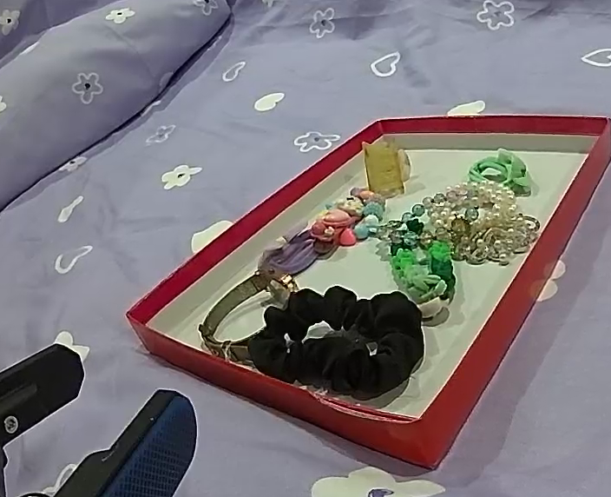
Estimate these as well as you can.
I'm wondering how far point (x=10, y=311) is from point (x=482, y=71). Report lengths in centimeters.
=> 50 cm
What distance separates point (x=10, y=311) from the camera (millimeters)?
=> 411 mm
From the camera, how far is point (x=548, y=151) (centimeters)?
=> 37 cm
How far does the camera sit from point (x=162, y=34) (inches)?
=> 30 in
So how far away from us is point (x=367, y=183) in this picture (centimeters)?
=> 42 cm
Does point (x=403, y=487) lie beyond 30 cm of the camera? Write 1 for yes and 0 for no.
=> 0
